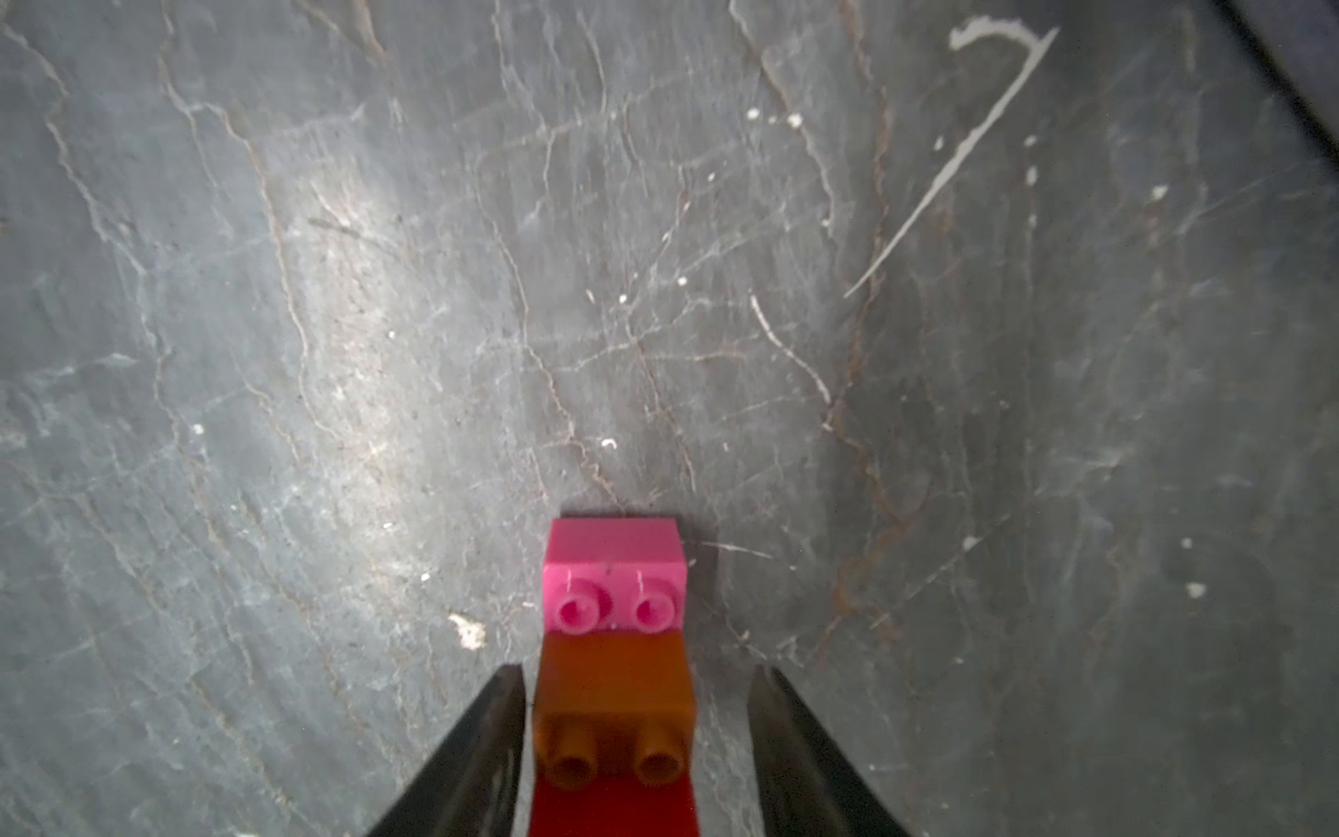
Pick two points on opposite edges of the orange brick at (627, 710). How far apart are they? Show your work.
Actual size ≈ 2.8 cm
Edge pixels: (533, 711), (694, 710)
Size in the image = sqrt((694 - 533)^2 + (711 - 710)^2) = 161 px
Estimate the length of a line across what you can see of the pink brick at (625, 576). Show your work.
Actual size ≈ 3.0 cm
Edge pixels: (542, 576), (686, 576)
Size in the image = 686 - 542 = 144 px
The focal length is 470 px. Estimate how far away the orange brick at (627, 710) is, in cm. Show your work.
Depth = focal length * actual size / size in the image = 470 * 2.8 / 161 = 8.2 cm
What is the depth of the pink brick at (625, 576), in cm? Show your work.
Depth = focal length * actual size / size in the image = 470 * 3.0 / 144 = 9.8 cm
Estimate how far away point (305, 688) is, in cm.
12.7
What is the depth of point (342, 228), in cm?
10.4
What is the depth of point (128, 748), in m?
0.127
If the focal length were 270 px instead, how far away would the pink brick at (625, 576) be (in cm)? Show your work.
Depth = focal length * actual size / size in the image = 270 * 3.0 / 144 = 5.6 cm
